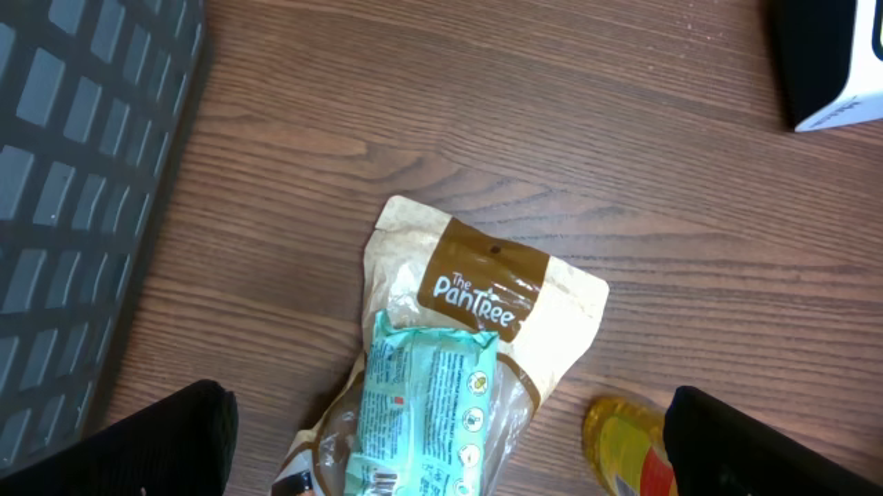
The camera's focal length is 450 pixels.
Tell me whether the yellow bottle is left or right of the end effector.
Right.
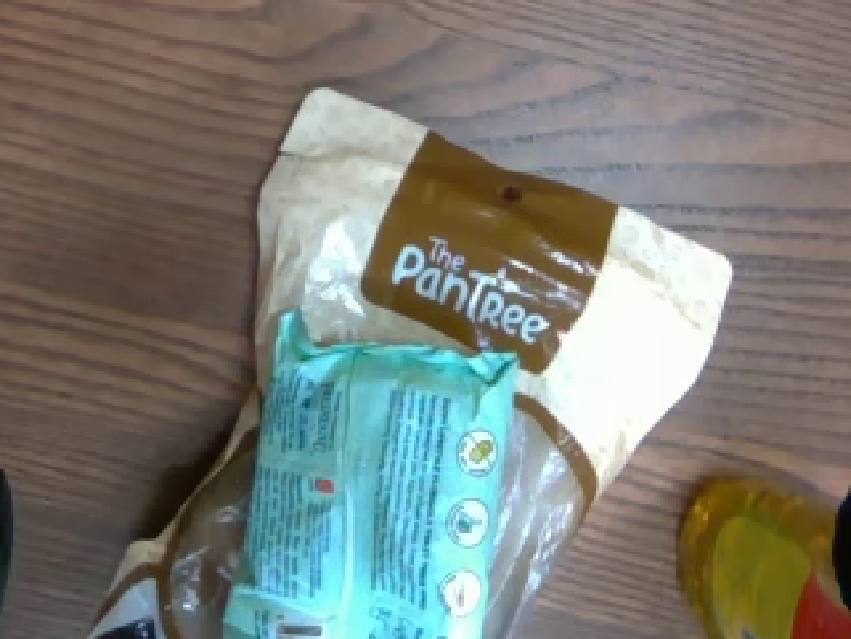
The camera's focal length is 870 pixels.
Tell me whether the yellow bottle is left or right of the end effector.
Right.
